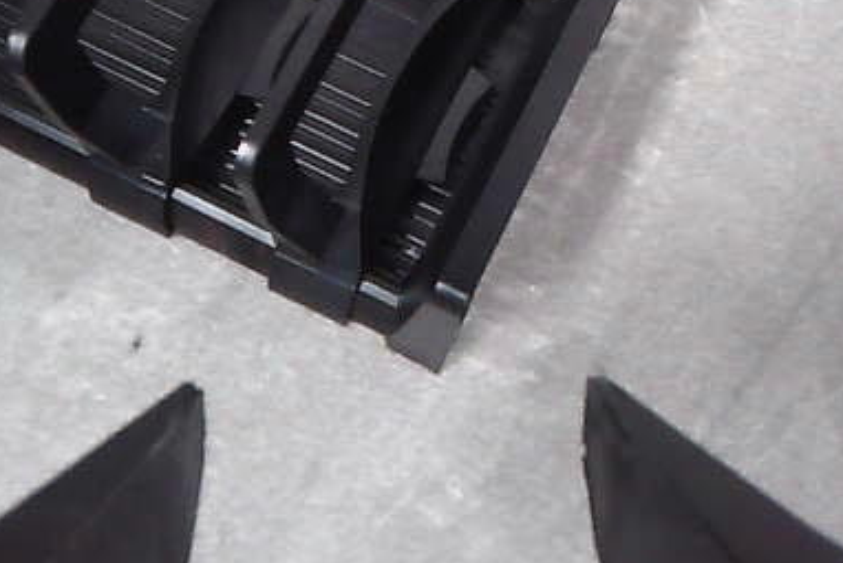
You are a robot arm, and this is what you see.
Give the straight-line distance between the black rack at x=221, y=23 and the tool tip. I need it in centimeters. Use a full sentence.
The Euclidean distance from the gripper fingertips to the black rack at x=221, y=23 is 15.6 cm.
